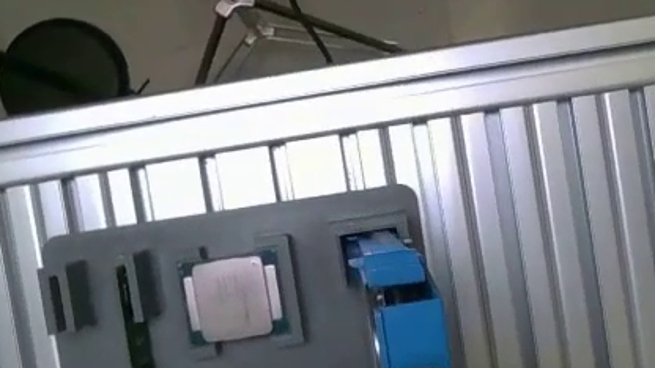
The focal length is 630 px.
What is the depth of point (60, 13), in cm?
113.9
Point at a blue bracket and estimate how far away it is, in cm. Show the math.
Pixel: (408, 313)
Edge pixels: (374, 318), (438, 298)
Size in pixels = √((438 - 374)² + (318 - 298)²) = 67 px
Real size ≈ 2.1 cm
Distance = focal length × real size / size in pixels = 630 × 2.1 / 67 = 19.7 cm
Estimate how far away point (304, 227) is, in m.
0.34
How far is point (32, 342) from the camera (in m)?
0.34
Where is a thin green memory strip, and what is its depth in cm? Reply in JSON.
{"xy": [139, 338], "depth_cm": 32.3}
